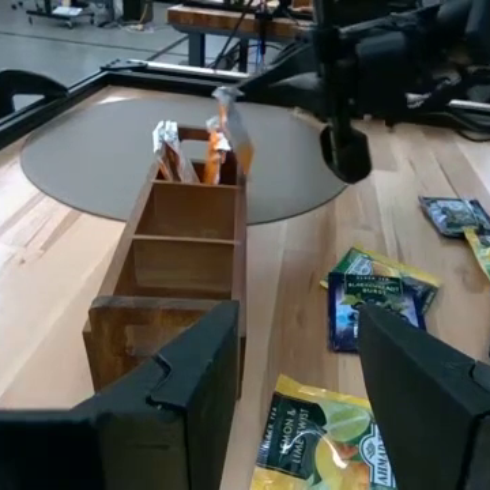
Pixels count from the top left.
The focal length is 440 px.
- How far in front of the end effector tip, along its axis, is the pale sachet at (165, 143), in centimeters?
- 26.9 cm forward.
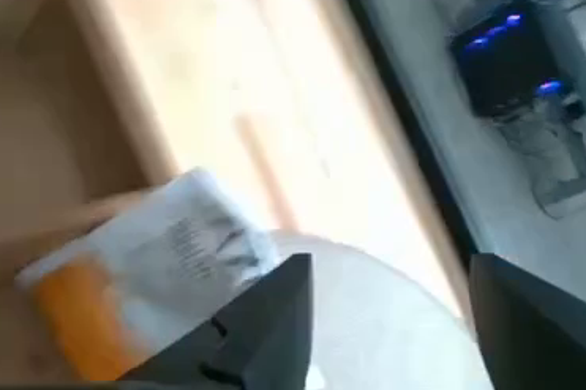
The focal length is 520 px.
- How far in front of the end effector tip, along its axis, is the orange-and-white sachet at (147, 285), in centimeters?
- 1.7 cm forward.
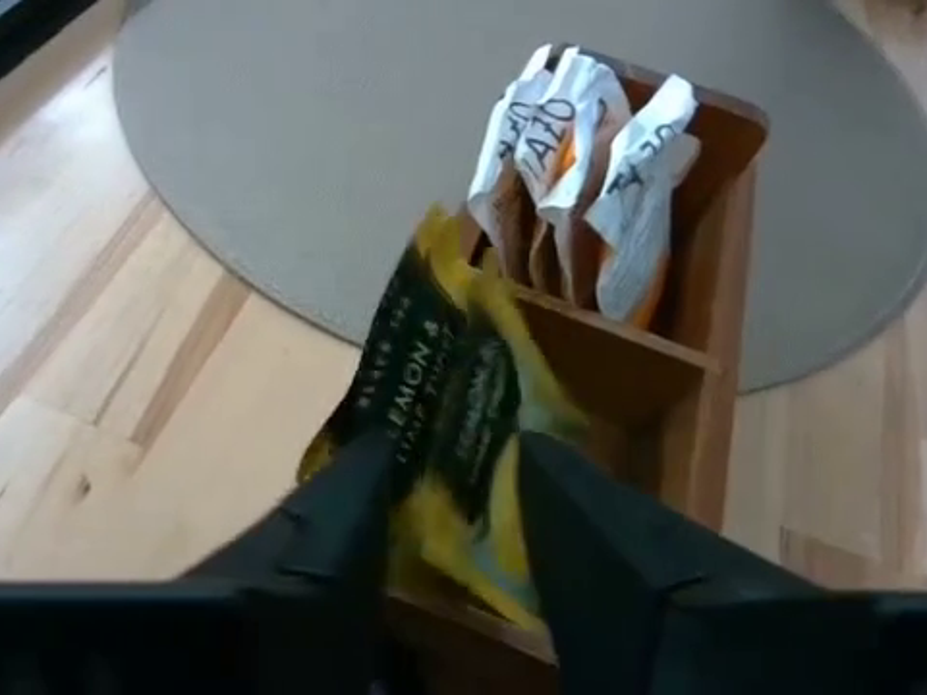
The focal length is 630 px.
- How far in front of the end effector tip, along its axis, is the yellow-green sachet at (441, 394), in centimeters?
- 1.3 cm forward.
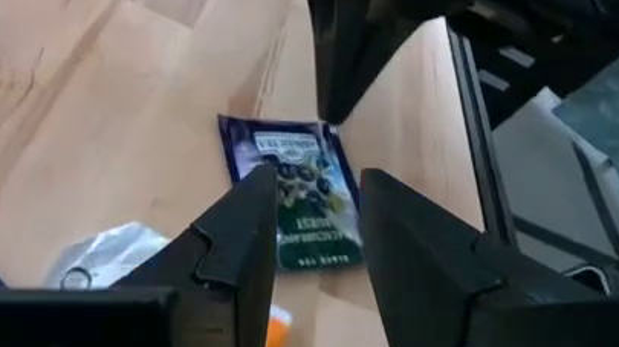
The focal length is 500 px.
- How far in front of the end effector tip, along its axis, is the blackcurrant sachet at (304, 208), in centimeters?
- 9.1 cm forward.
